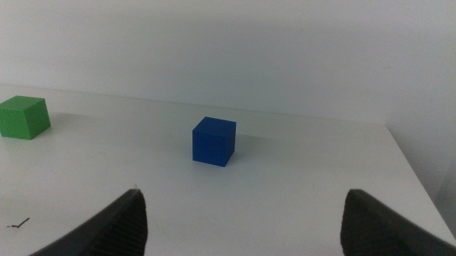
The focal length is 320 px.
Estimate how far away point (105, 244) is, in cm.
8.6
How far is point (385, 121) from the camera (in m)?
0.611
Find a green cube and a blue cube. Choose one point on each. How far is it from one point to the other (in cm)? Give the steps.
Green cube: pixel (24, 116), depth ~ 49.1 cm
Blue cube: pixel (213, 141), depth ~ 44.7 cm
Gap across the image ~ 29.0 cm
Depth gap = 49.1 - 44.7 = 4.4 cm
Total distance = sqrt(gap across the image**2 + depth gap**2) = sqrt(29.0**2 + 4.4**2) = 29.3 cm
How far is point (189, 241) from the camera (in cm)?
33.5
